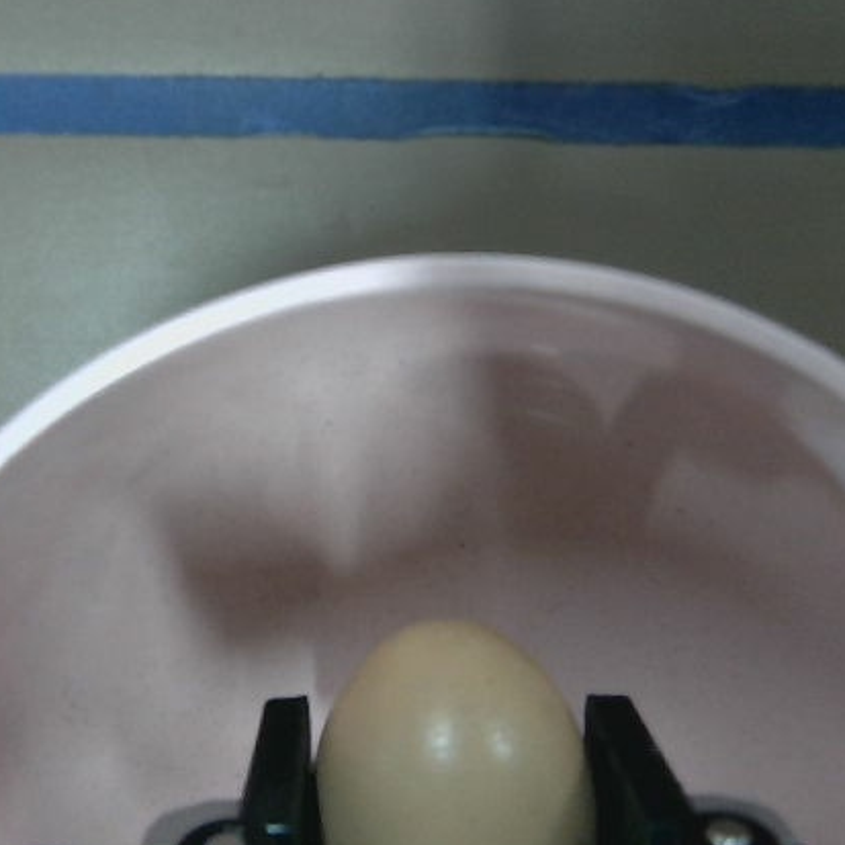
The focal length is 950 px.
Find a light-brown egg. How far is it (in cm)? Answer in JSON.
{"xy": [453, 751], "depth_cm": 13.3}
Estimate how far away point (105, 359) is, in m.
0.165
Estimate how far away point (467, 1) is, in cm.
15.8
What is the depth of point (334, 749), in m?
0.143
